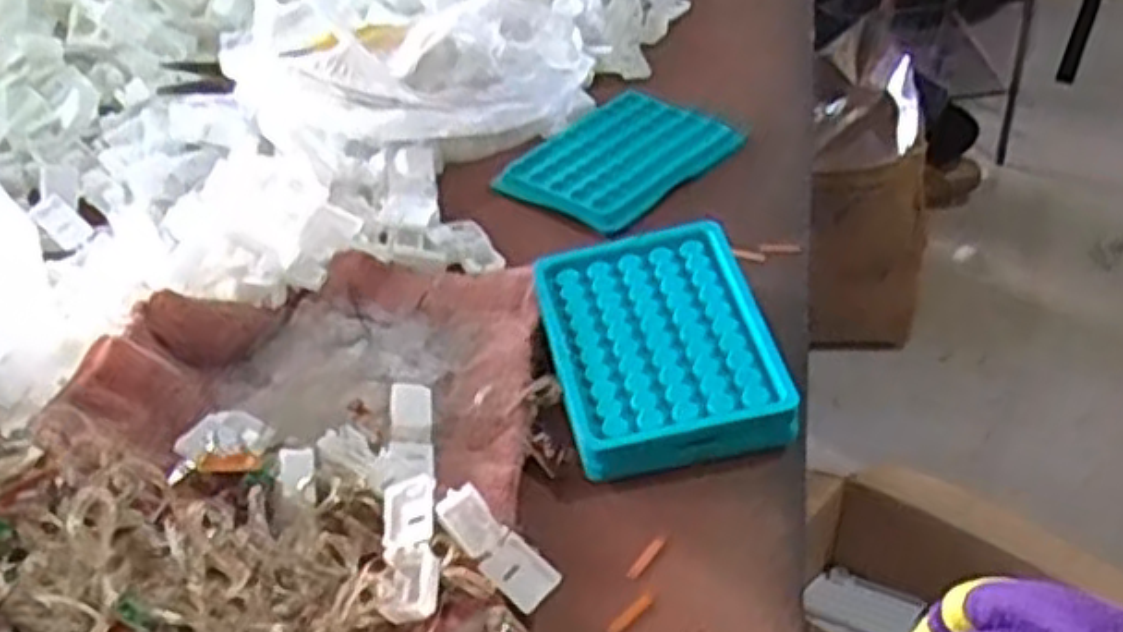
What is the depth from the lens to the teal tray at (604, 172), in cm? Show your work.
Edges: (491, 187), (746, 135)
Actual span across the line of sight ≈ 15.6 cm
Apparent span = √((746 - 491)² + (187 - 135)²) = 260 px
Focal length ≈ 1090 px
Distance from the camera = focal length × actual span / apparent span = 1090 × 15.6 / 260 = 65.4 cm
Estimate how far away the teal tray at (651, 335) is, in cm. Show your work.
Edges: (641, 234), (696, 465)
Actual span across the line of sight ≈ 11.1 cm
Apparent span = √((696 - 641)² + (465 - 234)²) = 237 px
Distance from the camera = focal length × actual span / apparent span = 1090 × 11.1 / 237 = 51.1 cm
